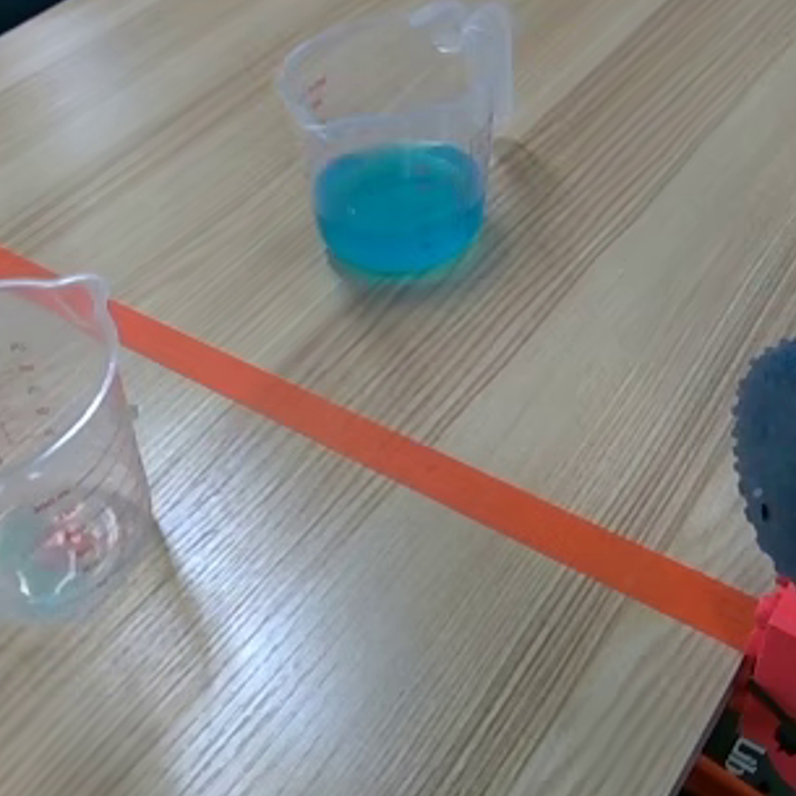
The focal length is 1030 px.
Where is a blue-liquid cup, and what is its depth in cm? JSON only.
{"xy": [418, 61], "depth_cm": 46.2}
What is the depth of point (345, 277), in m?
0.460
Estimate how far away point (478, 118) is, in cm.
41.3
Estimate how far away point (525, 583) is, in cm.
32.7
